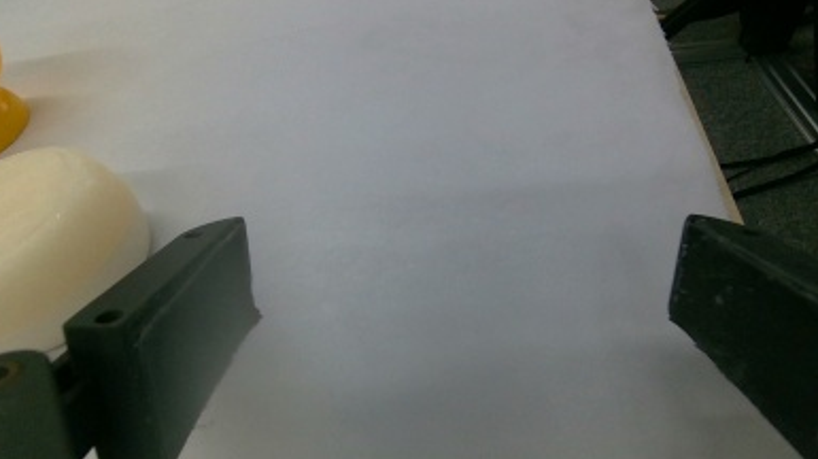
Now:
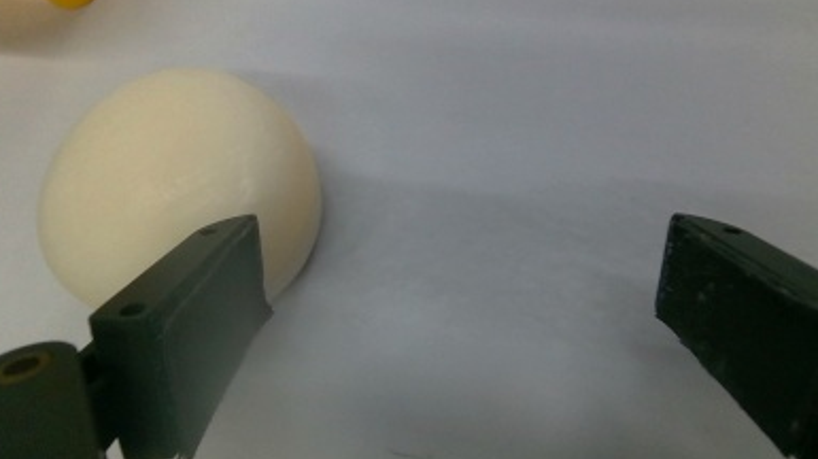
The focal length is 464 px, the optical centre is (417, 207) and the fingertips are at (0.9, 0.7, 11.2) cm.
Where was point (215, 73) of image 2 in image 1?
[80, 156]
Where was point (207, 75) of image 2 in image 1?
[70, 156]
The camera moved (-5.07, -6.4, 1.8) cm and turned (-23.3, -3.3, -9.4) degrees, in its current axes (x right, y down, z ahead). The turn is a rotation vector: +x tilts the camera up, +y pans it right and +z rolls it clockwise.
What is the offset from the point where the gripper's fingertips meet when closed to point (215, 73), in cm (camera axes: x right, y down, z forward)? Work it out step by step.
Match in image 1: (80, 156)
Lens distortion: small
Without the rotation = (80, 156) rotated by (23.3, 3.3, 9.4) degrees = (99, -112)
Parallax in y = -112 - 73 = -185 px
Pixels from centre = -112 - 207 = -319 px
Depth = (focal length * move down - pixels from centre * move ahead) / parallax = (464 * (-6.4) - (-319) * 1.8) / (-185) = (-2969.6 - (-574.2)) / (-185) = -2395.4 / (-185) = 12.9 cm
Right of the camera = (x - centre x) * depth / focal length = (215 - 417) * 12.9 / 464 = -5.6 cm
Down from the camera = (y - centre y) * depth / focal length = (73 - 207) * 12.9 / 464 = -3.7 cm
Offset = (right, down, depth) - fingertips = (-5.6, -3.7, 12.9) - (0.9, 0.7, 11.2) = (-6.5, -4.4, 1.7) cm
Between the fingers? no
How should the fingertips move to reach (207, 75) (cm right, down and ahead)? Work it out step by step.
Match in image 1: (70, 156)
Lens distortion: small
Without the rotation = (70, 156) rotated by (23.3, 3.3, 9.4) degrees = (88, -114)
Parallax in y = -114 - 75 = -189 px
Pixels from centre = -114 - 207 = -321 px
Depth = (focal length * move down - pixels from centre * move ahead) / parallax = (464 * (-6.4) - (-321) * 1.8) / (-189) = (-2969.6 - (-577.8)) / (-189) = -2391.8 / (-189) = 12.7 cm
Right of the camera = (x - centre x) * depth / focal length = (207 - 417) * 12.7 / 464 = -5.7 cm
Down from the camera = (y - centre y) * depth / focal length = (75 - 207) * 12.7 / 464 = -3.6 cm
Offset = (right, down, depth) - fingertips = (-5.7, -3.6, 12.7) - (0.9, 0.7, 11.2) = (-6.6, -4.3, 1.5) cm
Between the fingers? no
